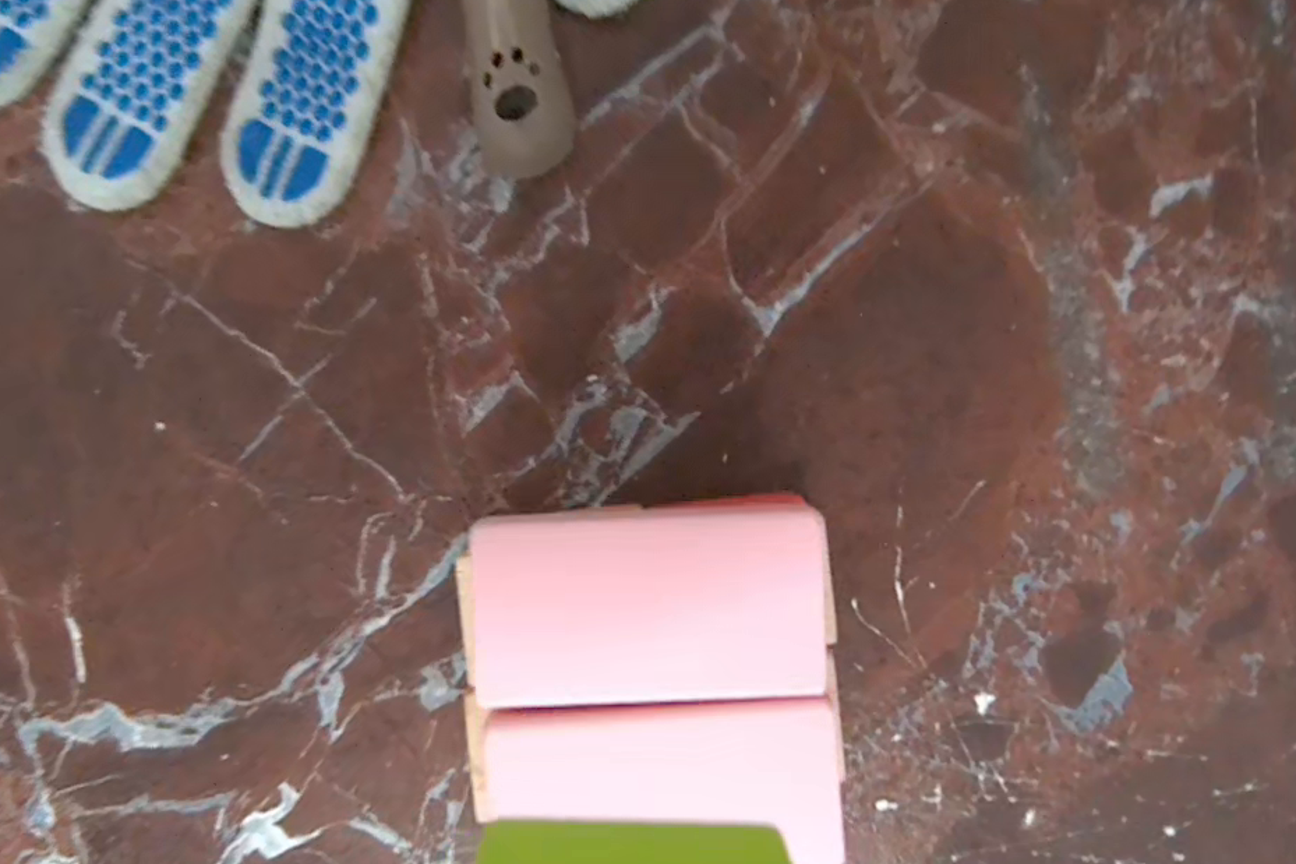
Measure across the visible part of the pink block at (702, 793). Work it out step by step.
Real size ~ 5.9 cm
Edge pixels: (485, 797), (840, 791)
Size in the image = sqrt((840 - 485)**2 + (797 - 791)**2) = 355 px
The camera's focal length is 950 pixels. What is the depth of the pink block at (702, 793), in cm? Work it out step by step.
Distance from the camera = focal length * real size / size in the image = 950 * 5.9 / 355 = 15.8 cm
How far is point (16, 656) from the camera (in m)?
0.207
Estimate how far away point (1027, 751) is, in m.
0.203
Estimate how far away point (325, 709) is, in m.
0.205
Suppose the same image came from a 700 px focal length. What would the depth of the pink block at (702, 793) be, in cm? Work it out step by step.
Distance from the camera = focal length * real size / size in the image = 700 * 5.9 / 355 = 11.6 cm
